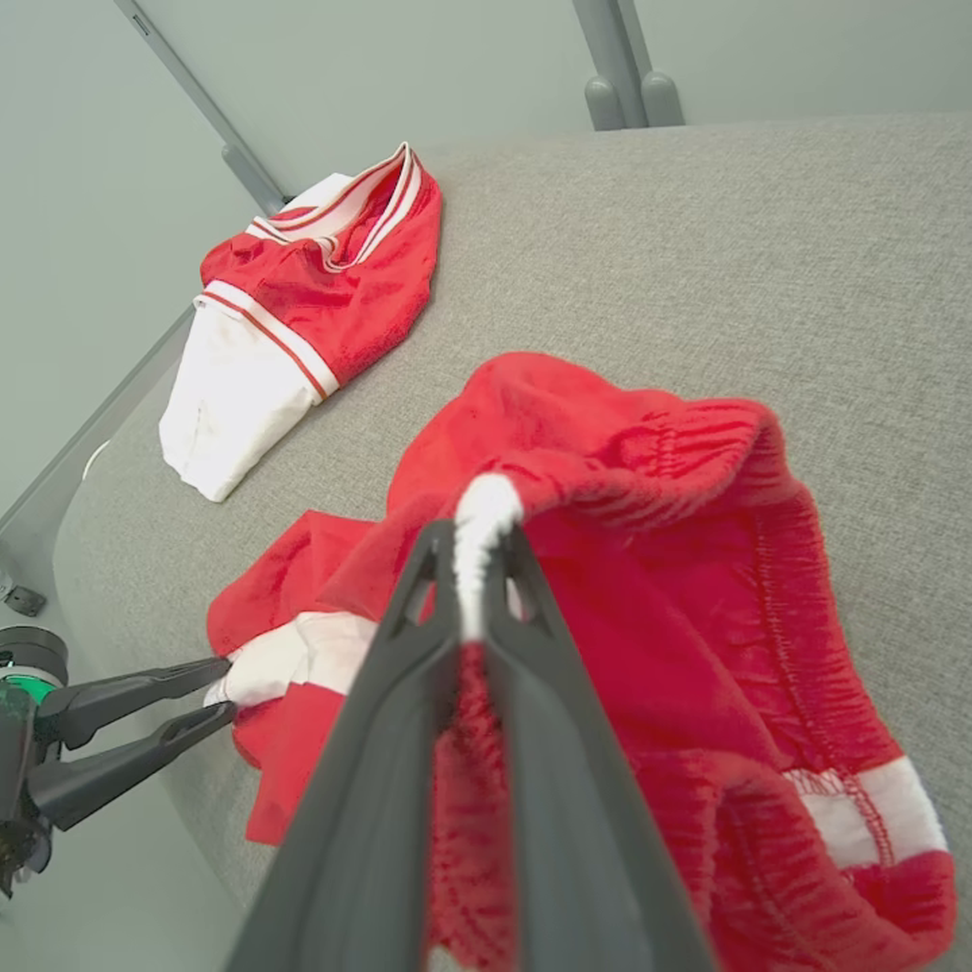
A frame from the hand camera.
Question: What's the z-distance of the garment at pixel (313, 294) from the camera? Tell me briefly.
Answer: 371 millimetres or so.

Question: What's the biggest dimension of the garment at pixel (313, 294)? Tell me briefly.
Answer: 225 millimetres.

